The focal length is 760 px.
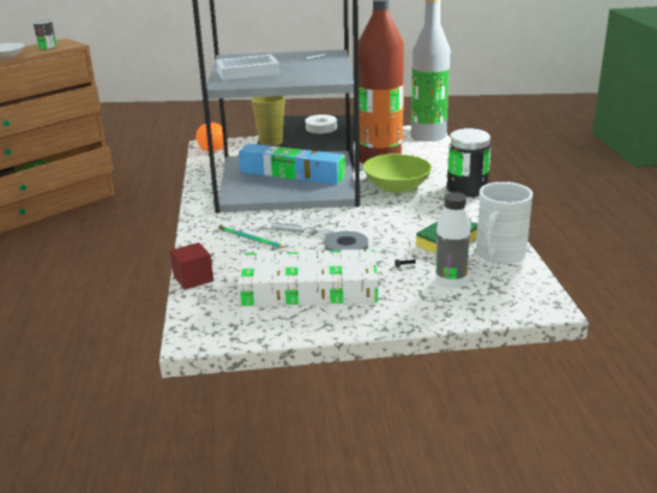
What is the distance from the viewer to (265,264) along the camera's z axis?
107.4 centimetres

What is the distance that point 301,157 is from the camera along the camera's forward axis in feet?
4.52

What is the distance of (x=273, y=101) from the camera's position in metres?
1.61

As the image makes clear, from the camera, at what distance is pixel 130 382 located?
2.22m

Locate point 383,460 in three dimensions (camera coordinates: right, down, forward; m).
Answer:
(0.138, 0.538, 1.915)

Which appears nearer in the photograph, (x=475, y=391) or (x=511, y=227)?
(x=511, y=227)

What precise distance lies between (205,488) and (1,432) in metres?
0.62

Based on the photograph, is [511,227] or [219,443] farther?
[219,443]

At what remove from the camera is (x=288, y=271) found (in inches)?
41.50

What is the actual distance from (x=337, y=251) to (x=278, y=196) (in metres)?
0.27

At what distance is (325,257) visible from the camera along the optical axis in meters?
1.09

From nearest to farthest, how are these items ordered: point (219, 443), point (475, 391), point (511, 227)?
point (511, 227) < point (219, 443) < point (475, 391)

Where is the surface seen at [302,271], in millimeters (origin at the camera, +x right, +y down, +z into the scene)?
(-36, 35, 1053)

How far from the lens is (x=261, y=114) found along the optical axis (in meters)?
1.56

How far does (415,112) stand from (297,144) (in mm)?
257

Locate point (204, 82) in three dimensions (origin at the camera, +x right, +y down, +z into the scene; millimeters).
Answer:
(-199, -263, 1204)

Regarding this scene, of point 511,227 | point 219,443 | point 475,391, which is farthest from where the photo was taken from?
point 475,391

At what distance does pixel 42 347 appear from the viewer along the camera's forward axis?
7.827 ft

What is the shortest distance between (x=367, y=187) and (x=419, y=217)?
6.05 inches

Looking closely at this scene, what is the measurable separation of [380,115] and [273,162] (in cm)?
22.3

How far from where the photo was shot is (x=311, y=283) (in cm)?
103.1

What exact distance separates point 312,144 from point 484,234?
0.61 m
